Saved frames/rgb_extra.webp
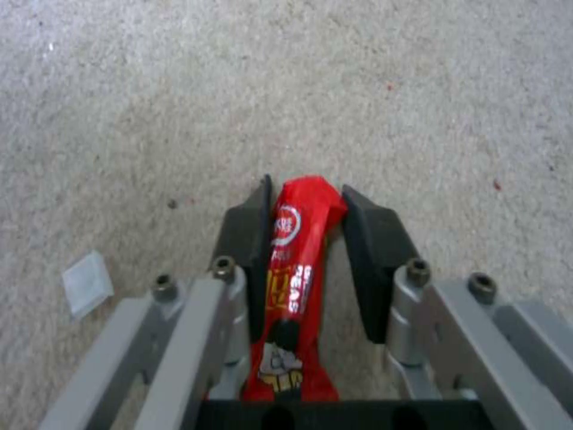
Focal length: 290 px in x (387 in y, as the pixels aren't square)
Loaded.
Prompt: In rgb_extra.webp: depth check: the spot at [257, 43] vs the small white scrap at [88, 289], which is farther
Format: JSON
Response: {"result": "spot at [257, 43]"}

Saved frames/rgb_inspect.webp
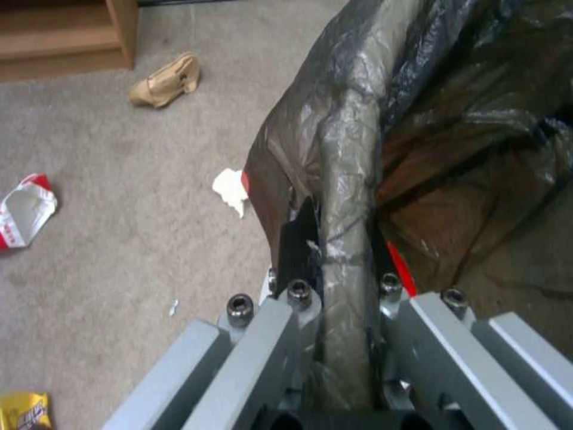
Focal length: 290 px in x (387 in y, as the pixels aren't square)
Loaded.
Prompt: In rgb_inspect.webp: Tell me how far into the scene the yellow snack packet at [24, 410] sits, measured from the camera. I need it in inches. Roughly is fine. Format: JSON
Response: {"result_in": 17}

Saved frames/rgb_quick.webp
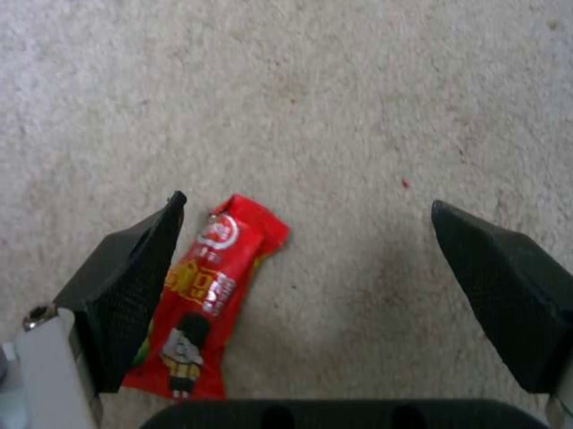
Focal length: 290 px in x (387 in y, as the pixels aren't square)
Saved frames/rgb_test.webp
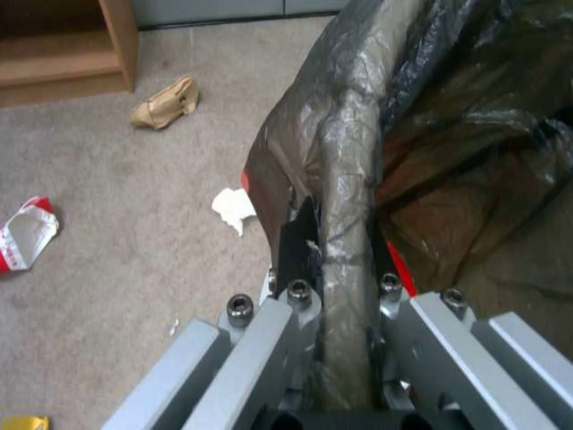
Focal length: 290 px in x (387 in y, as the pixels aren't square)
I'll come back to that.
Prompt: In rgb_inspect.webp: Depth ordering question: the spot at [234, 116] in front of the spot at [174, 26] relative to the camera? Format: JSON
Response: {"result": true}

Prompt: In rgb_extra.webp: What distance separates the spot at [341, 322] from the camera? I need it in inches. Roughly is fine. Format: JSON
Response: {"result_in": 5}

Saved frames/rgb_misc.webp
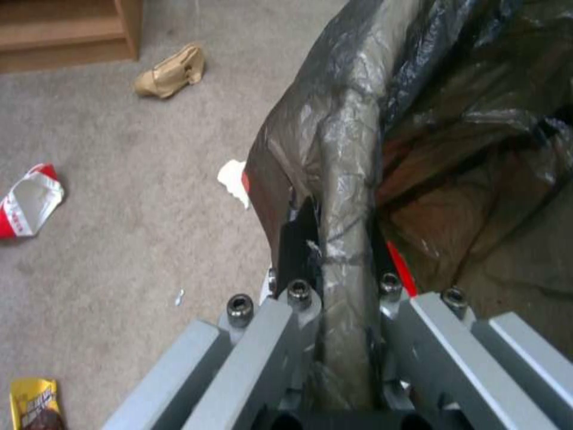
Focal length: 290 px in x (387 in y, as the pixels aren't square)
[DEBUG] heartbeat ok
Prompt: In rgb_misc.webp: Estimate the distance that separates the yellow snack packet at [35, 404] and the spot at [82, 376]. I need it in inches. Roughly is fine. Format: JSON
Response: {"result_in": 2}

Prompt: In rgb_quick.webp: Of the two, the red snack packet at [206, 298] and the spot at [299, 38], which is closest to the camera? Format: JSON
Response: {"result": "red snack packet at [206, 298]"}

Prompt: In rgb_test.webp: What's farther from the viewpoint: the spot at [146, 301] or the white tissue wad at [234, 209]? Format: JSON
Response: {"result": "white tissue wad at [234, 209]"}

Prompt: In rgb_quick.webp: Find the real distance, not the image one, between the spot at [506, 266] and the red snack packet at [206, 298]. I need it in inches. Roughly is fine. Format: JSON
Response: {"result_in": 4}

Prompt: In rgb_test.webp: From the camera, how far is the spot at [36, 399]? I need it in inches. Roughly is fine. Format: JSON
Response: {"result_in": 19}

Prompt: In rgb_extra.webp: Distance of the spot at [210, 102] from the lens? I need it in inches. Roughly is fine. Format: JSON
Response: {"result_in": 6}

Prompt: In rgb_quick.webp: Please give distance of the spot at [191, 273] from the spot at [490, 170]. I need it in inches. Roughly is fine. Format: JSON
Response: {"result_in": 5}

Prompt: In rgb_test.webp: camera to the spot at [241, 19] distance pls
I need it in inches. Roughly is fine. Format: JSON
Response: {"result_in": 45}

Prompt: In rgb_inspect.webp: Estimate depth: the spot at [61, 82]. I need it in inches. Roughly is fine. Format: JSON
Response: {"result_in": 33}

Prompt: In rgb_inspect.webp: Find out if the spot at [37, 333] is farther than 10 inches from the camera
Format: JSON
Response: {"result": true}

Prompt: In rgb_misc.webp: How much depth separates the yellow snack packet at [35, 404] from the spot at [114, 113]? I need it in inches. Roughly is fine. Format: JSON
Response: {"result_in": 13}

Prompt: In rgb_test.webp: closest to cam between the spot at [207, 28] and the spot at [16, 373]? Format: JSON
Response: {"result": "spot at [16, 373]"}

